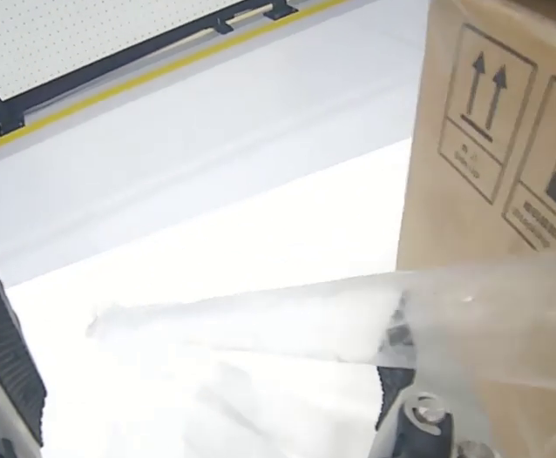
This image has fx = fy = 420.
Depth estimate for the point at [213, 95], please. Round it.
179 cm

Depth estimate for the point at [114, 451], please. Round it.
20 cm

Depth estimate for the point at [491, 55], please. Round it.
13 cm

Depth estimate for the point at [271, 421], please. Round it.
21 cm

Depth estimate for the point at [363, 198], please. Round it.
32 cm

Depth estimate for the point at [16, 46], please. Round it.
174 cm

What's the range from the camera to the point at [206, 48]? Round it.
213 cm

